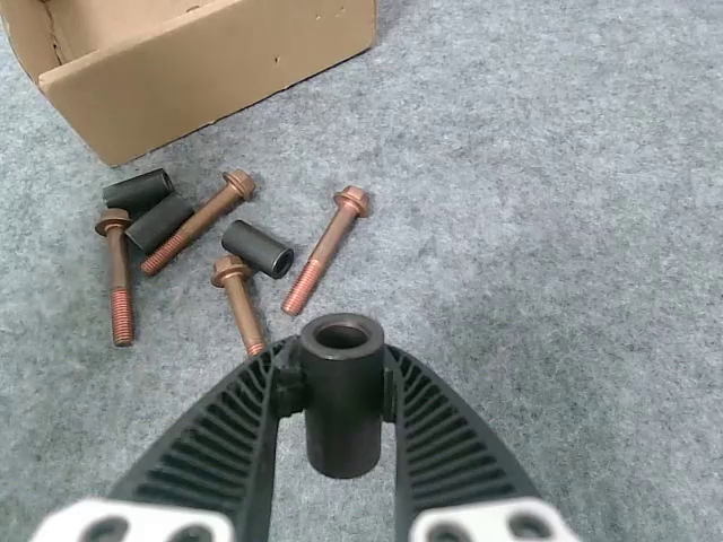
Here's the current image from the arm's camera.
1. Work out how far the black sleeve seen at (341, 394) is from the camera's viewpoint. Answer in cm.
11.6 centimetres
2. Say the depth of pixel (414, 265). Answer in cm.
26.7 centimetres
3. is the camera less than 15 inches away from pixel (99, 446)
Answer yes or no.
yes
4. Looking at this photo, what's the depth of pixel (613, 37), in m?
0.330 metres
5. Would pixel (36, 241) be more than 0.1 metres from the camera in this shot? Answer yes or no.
yes
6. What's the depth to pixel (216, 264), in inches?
10.1 inches
